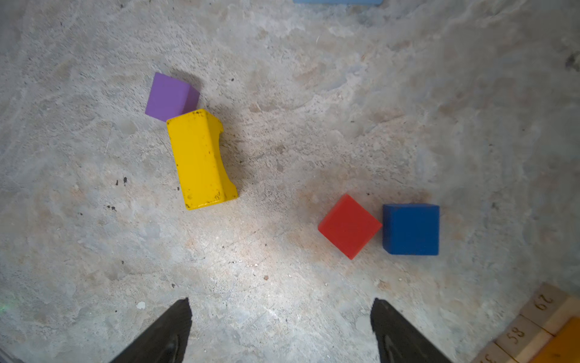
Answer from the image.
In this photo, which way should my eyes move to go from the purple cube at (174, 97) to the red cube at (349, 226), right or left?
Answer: right
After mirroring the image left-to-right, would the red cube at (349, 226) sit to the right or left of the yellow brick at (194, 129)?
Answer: left
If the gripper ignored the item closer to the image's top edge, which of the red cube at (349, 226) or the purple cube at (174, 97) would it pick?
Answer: the red cube
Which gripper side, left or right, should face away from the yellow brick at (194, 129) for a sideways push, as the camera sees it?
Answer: right
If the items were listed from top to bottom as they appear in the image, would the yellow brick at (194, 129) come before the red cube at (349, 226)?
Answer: yes
